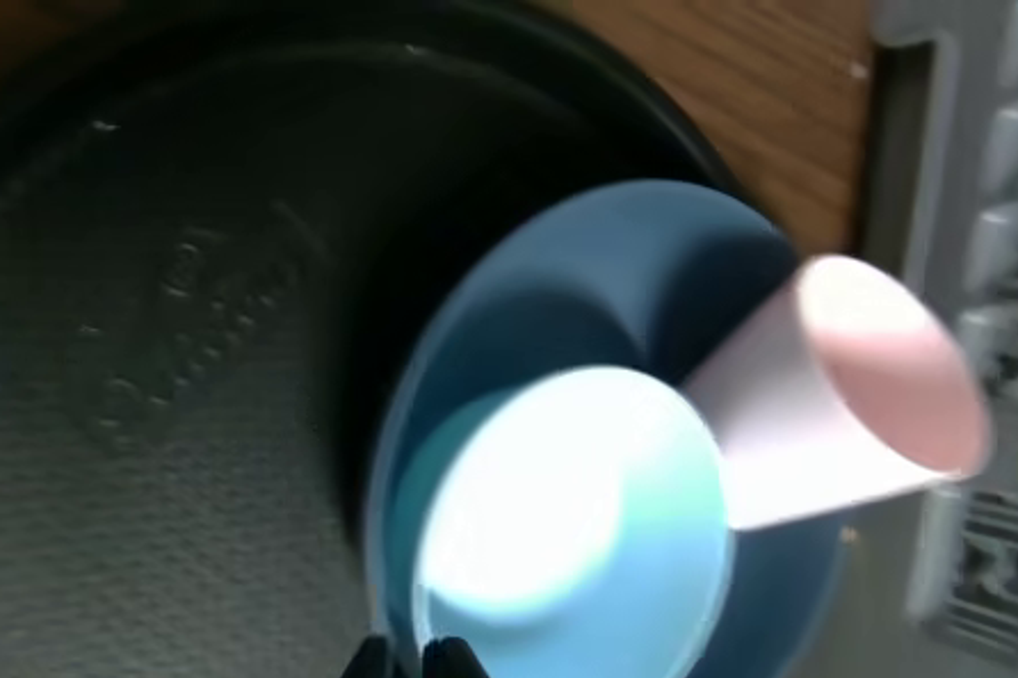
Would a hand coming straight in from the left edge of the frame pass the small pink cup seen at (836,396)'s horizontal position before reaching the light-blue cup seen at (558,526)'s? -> no
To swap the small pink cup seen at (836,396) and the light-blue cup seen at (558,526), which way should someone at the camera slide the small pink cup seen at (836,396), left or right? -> left
